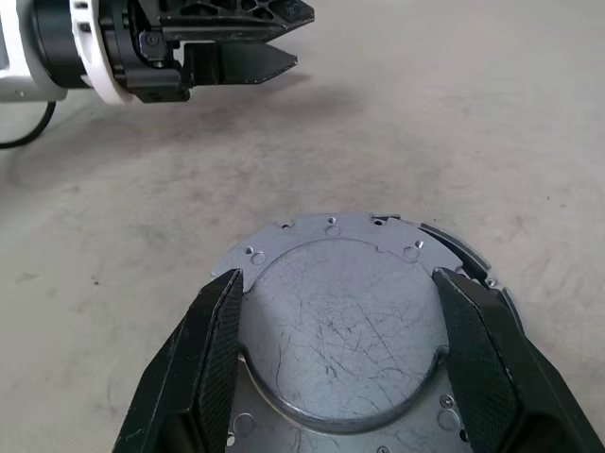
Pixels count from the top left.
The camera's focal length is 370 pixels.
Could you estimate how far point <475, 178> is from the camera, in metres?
approx. 0.183 m
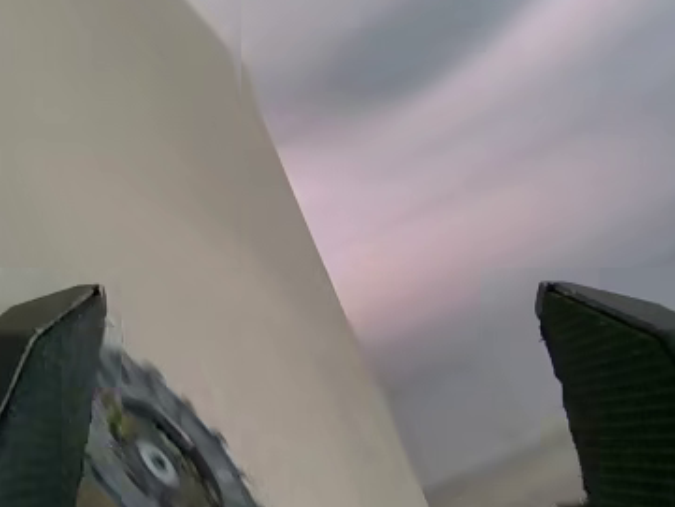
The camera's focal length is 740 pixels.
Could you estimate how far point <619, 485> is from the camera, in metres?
approx. 0.087 m
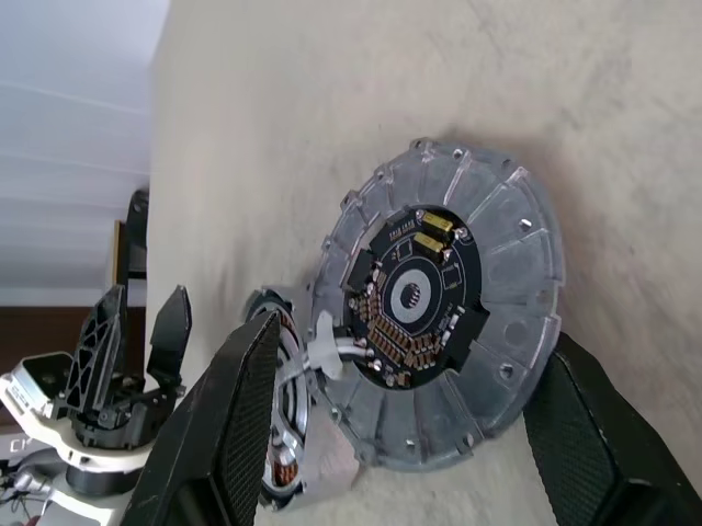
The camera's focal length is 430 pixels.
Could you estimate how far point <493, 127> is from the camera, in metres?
approx. 0.117 m
